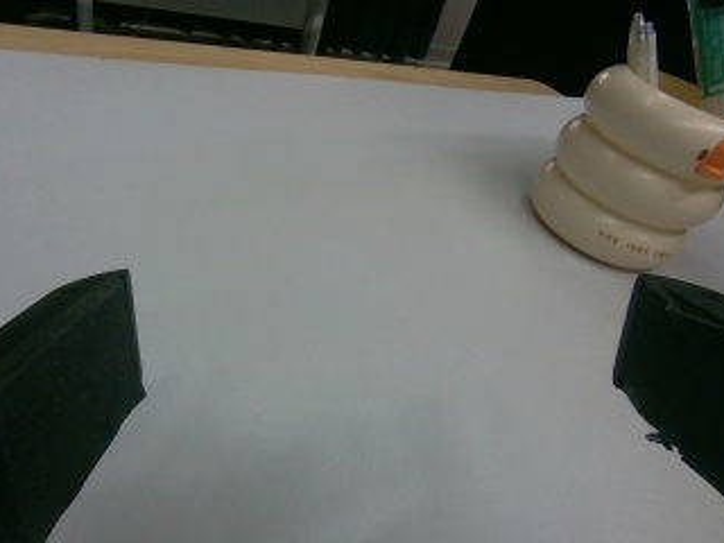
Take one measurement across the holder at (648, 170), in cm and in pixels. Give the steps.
True span ~ 9.2 cm
Edges: (584, 112), (702, 220)
Apparent span = sqrt((702 - 584)**2 + (220 - 112)**2) = 160 px
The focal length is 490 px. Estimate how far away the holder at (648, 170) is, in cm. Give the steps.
Distance from the camera = focal length * true span / apparent span = 490 * 9.2 / 160 = 28.2 cm
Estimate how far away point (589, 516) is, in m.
0.172
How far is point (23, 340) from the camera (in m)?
0.063
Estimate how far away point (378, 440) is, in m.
0.171
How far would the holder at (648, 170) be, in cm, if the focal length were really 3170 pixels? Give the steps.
Distance from the camera = focal length * true span / apparent span = 3170 * 9.2 / 160 = 182.3 cm
